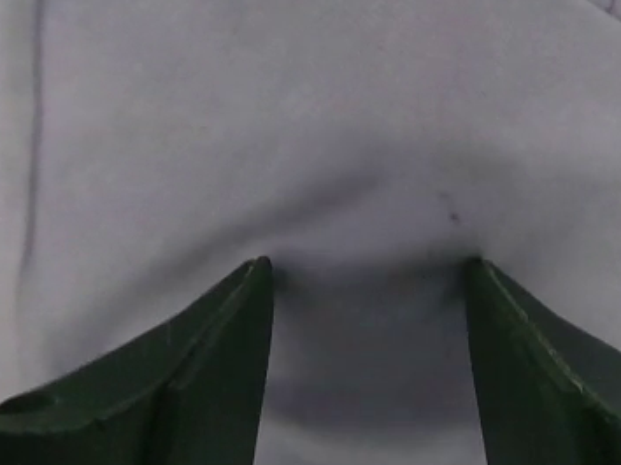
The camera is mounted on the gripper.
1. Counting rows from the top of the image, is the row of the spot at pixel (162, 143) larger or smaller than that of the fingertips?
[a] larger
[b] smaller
b
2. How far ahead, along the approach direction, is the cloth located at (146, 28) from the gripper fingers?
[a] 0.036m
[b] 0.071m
a
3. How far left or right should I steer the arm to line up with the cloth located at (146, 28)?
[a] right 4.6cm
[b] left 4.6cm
b
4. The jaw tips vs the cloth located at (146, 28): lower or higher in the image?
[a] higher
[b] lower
b
